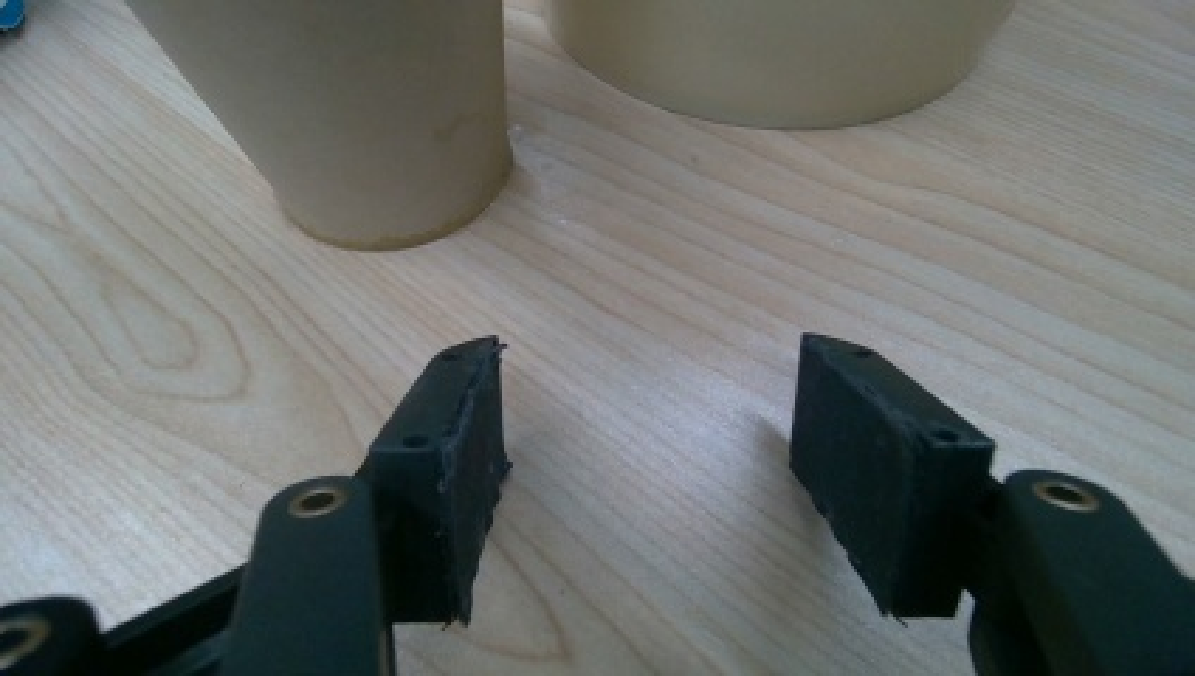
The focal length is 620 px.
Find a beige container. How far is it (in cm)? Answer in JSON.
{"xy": [745, 63], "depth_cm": 14.0}
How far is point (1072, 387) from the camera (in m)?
0.12
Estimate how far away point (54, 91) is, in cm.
16.2
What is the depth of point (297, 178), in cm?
11.8
